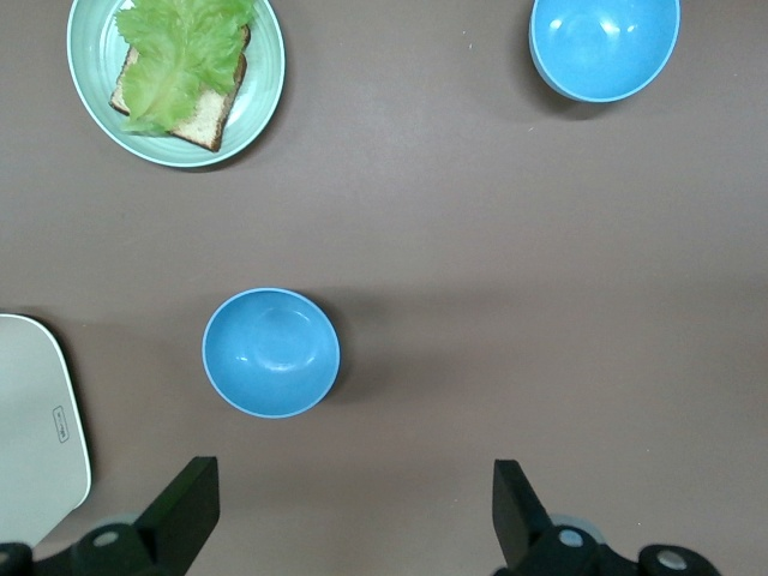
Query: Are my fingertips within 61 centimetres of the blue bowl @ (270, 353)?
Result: yep
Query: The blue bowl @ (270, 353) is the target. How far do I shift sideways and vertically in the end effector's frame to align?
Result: 11.6 centimetres to the left; 3.2 centimetres down
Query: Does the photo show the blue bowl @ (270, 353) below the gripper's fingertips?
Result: nope
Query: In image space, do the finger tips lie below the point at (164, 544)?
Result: nope
